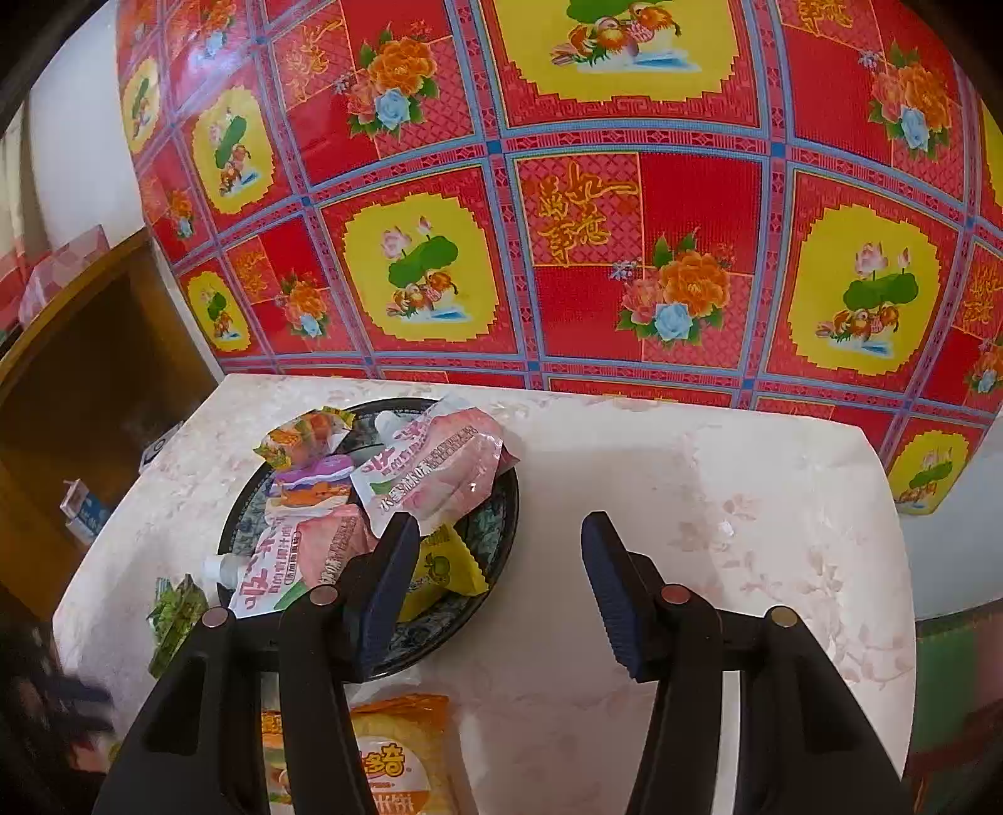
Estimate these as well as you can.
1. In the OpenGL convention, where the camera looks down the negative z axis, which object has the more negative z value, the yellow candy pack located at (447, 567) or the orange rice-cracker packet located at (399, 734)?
the yellow candy pack
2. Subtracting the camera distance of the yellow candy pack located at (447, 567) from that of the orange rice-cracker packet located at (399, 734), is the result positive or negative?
negative
